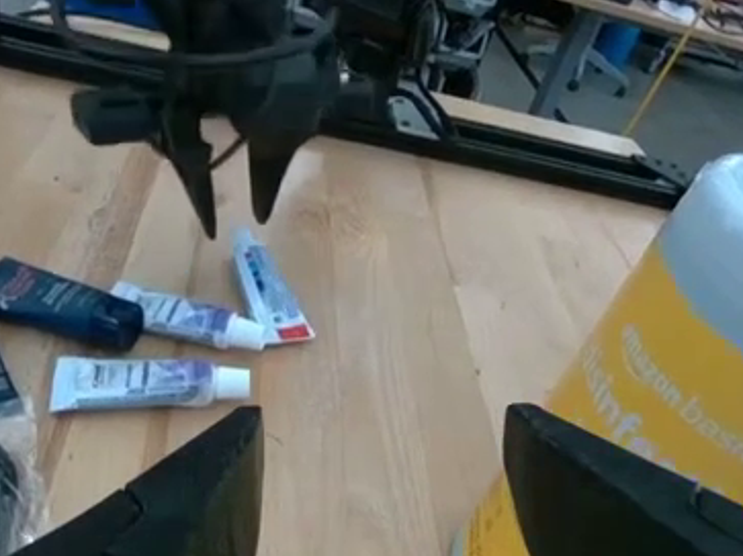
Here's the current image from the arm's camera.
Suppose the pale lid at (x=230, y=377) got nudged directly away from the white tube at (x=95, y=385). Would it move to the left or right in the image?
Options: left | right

right

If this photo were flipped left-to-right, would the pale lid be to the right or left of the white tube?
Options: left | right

left

